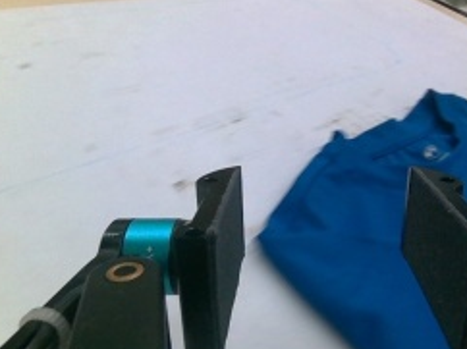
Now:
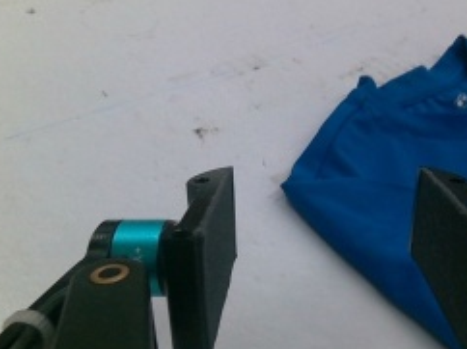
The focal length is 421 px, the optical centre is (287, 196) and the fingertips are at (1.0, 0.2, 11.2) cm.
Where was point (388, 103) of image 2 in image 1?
[360, 155]
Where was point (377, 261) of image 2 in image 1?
[345, 313]
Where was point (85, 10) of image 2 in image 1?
[76, 65]
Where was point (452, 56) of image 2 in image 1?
[422, 108]
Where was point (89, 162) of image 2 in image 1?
[74, 216]
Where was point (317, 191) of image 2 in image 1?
[290, 243]
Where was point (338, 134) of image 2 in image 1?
[311, 187]
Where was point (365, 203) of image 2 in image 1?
[335, 254]
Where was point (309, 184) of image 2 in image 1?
[283, 235]
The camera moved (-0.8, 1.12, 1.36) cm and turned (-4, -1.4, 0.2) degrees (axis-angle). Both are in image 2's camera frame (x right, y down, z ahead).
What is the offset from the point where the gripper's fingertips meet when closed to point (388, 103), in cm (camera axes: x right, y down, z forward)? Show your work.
Same point in image 1: (360, 155)
Lens distortion: small
Without the rotation = (360, 155) rotated by (4, 1.4, -0.2) degrees = (371, 125)
Shift in y = 125 - 103 = 22 px
Pixels from centre = 125 - 196 = -71 px
Depth = (focal length · move down - pixels from centre · move ahead) / shift = (421 · 1.12 - (-71) · 1.36) / 22 = (471.52 - (-96.56)) / 22 = 568.08 / 22 = 25.8 cm
Right of the camera = (x - centre x) · depth / focal length = (388 - 287) · 25.8 / 421 = 6.2 cm
Down from the camera = (y - centre y) · depth / focal length = (103 - 196) · 25.8 / 421 = -5.7 cm
From the fingertips = (right, down, depth) - fingertips = (6.2, -5.7, 25.8) - (1.0, 0.2, 11.2) = (5.2, -5.9, 14.6) cm
Is that point where the fingertips would close? no
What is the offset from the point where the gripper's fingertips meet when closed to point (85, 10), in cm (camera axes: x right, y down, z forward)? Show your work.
Same point in image 1: (76, 65)
Lens distortion: small
Without the rotation = (76, 65) rotated by (4, 1.4, -0.2) degrees = (83, 35)
Shift in y = 35 - 10 = 25 px
Pixels from centre = 35 - 196 = -161 px
Depth = (focal length · move down - pixels from centre · move ahead) / shift = (421 · 1.12 - (-161) · 1.36) / 25 = (471.52 - (-218.96)) / 25 = 690.48 / 25 = 27.6 cm
Right of the camera ≈ -13.4 cm
Down from the camera ≈ -12.4 cm
From the fingertips = (right, down, depth) - fingertips = (-13.4, -12.4, 27.6) - (1.0, 0.2, 11.2) = (-14.4, -12.6, 16.4) cm
Is that point where the fingertips would close? no
